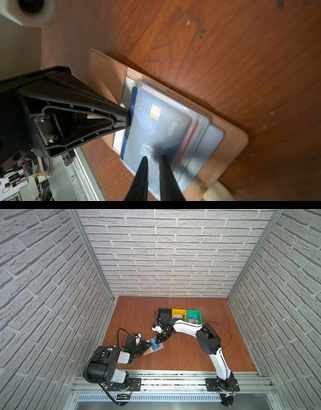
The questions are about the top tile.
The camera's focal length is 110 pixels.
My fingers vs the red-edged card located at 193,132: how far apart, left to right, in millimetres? right: 30
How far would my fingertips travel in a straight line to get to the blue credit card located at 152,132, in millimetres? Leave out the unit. 23
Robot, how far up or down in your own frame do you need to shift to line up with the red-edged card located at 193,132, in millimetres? up: 28
